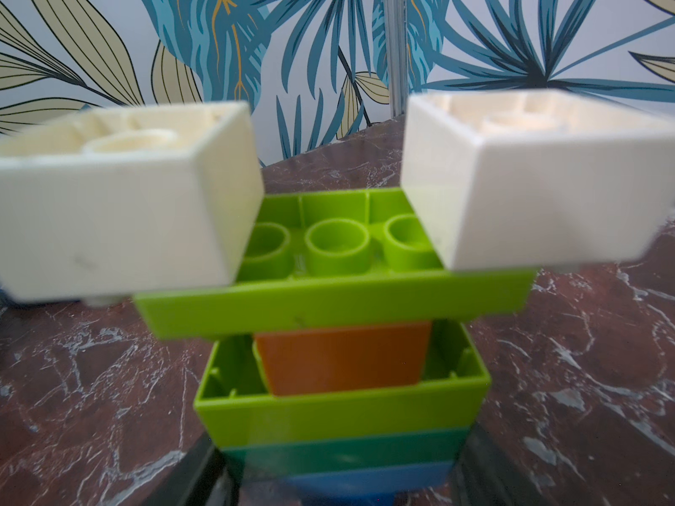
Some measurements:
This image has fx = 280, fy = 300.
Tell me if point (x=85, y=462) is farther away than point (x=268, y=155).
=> no
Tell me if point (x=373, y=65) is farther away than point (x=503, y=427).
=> yes
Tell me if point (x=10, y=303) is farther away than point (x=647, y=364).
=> yes
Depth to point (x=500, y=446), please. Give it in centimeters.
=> roughly 13.3 cm
